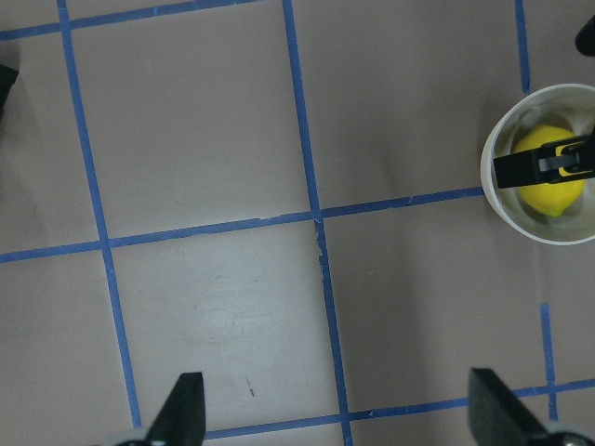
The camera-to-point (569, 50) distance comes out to 46.0 centimetres.
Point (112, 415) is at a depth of 50.2 centimetres.
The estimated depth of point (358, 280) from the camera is 48.6 centimetres.
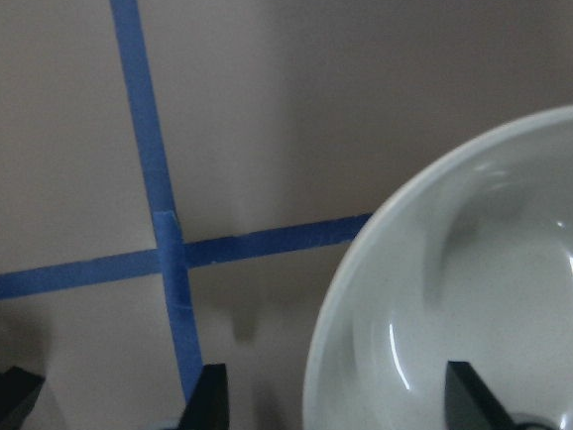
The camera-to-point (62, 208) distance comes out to 18.1 centimetres.
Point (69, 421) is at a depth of 19.1 centimetres.
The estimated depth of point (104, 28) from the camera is 17.3 centimetres.
